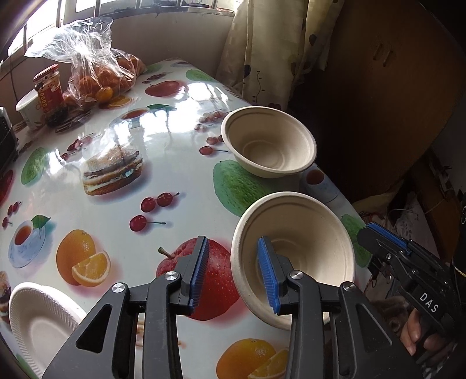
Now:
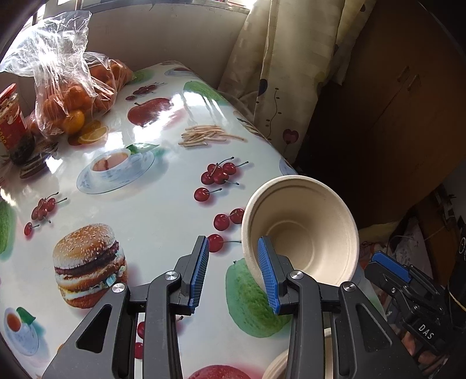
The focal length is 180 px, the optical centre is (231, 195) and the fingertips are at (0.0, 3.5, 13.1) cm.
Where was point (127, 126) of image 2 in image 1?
[145, 97]
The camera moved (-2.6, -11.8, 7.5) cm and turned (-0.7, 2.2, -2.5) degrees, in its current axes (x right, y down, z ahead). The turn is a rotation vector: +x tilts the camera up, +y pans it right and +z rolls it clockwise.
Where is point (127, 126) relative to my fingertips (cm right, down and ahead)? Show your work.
Same point in image 1: (145, 97)
Lens distortion: too large to triangulate
Estimated depth ≈ 22.7 cm
Right of the camera ≈ -16.0 cm
Down from the camera ≈ -10.6 cm
Offset = (right, down, depth) - fingertips = (-16.0, -10.6, 22.7) - (0.0, 3.5, 13.1) = (-16.0, -14.1, 9.6) cm
Between the fingers? no
